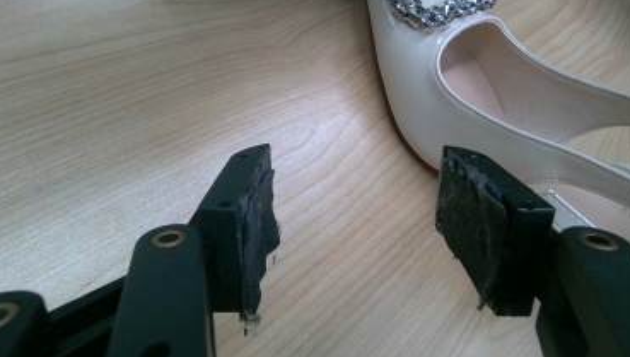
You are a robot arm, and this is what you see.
The depth of the central shoe located at <506, 93> is 20.9 centimetres.
The depth of pixel <113, 77> is 15.9 centimetres.
The depth of pixel <134, 48> is 16.6 centimetres.
The depth of pixel <381, 258> is 17.1 centimetres.
The depth of pixel <262, 115> is 17.6 centimetres.
The depth of pixel <576, 89> is 17.7 centimetres.
